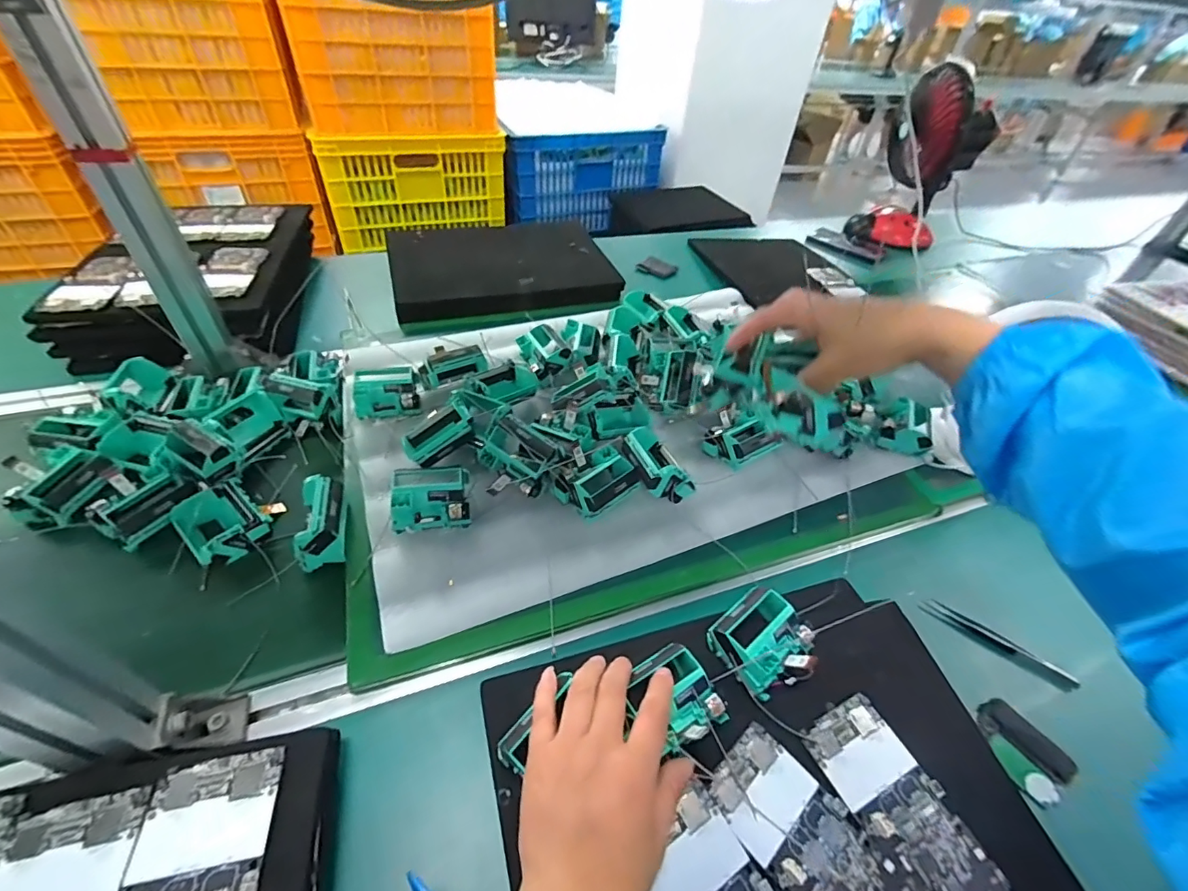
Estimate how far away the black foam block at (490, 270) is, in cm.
82.8
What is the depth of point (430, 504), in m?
0.449
